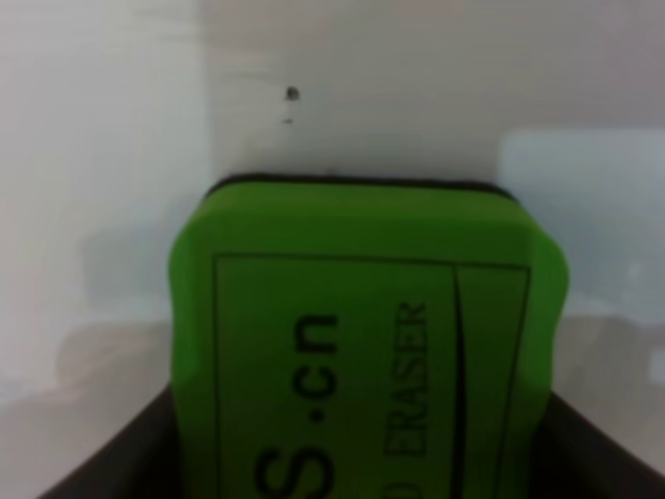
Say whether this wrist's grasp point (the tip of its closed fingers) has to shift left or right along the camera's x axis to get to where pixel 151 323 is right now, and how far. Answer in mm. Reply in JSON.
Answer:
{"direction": "left", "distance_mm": 37}

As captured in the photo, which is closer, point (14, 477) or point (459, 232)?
point (459, 232)

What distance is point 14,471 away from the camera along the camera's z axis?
13.4 centimetres

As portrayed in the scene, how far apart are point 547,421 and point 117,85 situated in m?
0.085

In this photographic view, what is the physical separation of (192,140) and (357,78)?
0.029 meters

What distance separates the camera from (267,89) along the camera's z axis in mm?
104

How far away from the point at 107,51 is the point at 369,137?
1.73 inches

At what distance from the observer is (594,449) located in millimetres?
89

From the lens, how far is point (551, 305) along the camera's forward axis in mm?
93

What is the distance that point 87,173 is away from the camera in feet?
0.354

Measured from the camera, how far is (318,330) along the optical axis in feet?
0.303

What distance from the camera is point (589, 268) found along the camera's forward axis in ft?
0.394

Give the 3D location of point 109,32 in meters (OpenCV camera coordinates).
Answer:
(-0.035, -0.034, 0.099)

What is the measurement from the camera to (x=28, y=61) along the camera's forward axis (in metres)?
0.100

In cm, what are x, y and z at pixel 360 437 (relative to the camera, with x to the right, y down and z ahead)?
(0.4, 2.8, 9.7)

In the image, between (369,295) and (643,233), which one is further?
(643,233)

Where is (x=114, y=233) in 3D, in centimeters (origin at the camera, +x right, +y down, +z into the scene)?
(-3.9, -0.3, 11.3)

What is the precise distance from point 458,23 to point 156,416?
0.078m

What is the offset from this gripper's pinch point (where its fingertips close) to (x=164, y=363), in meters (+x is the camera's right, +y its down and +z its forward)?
(-0.036, -0.008, 0.004)

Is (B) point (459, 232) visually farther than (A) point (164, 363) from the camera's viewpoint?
No

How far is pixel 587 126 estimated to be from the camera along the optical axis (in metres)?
0.109

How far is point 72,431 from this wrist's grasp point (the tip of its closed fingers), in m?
0.057

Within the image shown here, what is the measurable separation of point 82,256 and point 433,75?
0.069m
